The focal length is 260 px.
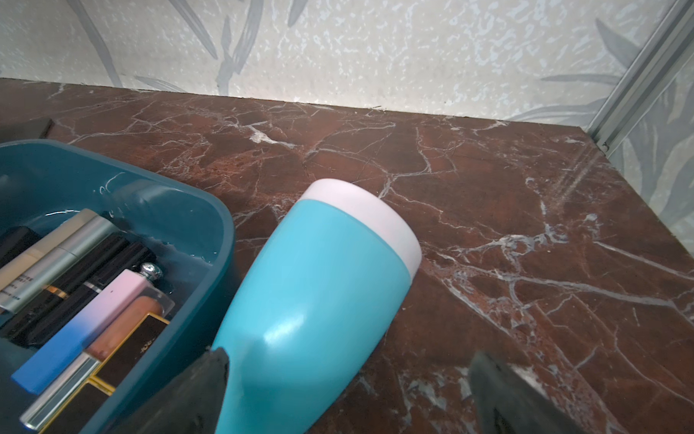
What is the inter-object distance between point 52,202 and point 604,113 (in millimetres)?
672

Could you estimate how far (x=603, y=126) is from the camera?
38.0 centimetres

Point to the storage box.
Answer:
(222, 230)

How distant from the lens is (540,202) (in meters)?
0.268

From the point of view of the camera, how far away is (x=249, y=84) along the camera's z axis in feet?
1.428

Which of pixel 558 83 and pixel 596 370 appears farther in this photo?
pixel 558 83

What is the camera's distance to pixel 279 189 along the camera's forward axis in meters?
0.274

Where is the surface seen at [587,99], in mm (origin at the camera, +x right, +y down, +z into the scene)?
(353, -161, 379)

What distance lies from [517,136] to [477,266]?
0.757 ft

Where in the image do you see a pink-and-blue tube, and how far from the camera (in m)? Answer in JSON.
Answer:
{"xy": [87, 318], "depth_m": 0.159}

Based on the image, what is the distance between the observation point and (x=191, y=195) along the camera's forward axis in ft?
0.555

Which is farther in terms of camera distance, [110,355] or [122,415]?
[110,355]

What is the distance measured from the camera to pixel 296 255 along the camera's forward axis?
12.5cm

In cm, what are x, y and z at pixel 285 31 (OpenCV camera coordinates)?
(-9.0, -25.4, 37.9)

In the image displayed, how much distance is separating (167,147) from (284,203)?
184 mm

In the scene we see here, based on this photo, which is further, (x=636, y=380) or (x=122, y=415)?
(x=636, y=380)

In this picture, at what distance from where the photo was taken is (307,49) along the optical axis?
39.0 cm

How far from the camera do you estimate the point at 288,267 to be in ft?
0.403

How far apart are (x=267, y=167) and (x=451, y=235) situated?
0.208m
